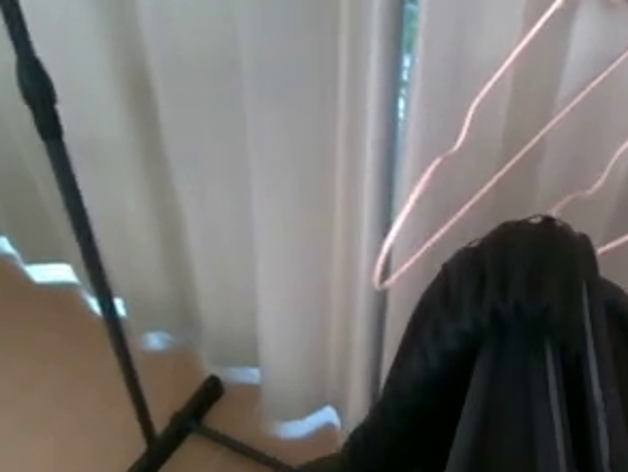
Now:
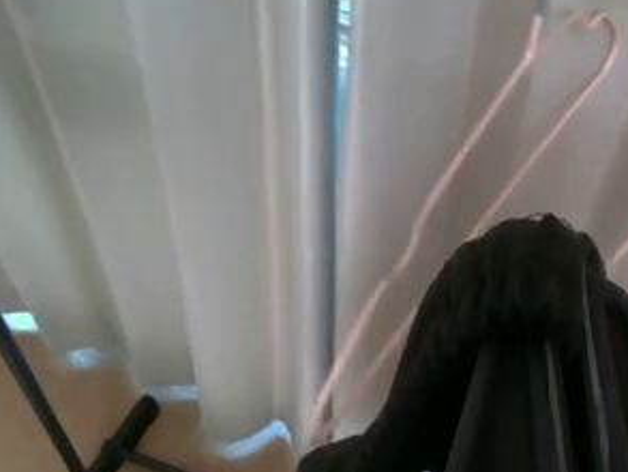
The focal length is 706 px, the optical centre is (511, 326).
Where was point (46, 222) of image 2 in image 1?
[141, 207]
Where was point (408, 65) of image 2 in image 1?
[464, 48]
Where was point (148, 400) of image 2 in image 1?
[214, 380]
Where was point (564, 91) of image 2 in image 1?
[596, 65]
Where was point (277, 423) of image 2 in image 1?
[327, 408]
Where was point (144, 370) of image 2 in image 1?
[214, 353]
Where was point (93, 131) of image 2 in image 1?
[192, 117]
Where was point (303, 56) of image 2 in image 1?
[377, 39]
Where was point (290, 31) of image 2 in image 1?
[367, 18]
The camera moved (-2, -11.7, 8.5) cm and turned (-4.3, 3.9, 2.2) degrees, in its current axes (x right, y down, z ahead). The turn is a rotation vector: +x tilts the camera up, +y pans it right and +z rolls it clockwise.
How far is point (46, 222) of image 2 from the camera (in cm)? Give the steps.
In image 1: (141, 207)
Lens distortion: too large to triangulate
Depth ≈ 115.3 cm
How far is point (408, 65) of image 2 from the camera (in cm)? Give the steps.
In image 1: (464, 48)
Lens distortion: small
With the camera's turn undone = (464, 48) rotated by (4.3, -3.9, -2.2) degrees = (401, -15)
Disparity in y = -15 − 65 = -80 px
Pixels from centre = -15 − 326 = -341 px
Depth = (focal length × move down − pixels from centre × move ahead) ÷ disparity = (706 × (-11.7) − (-341) × 8.5) ÷ (-80) = (-8260.2 − (-2898.5)) ÷ (-80) = -5361.7 ÷ (-80) = 67.0 cm
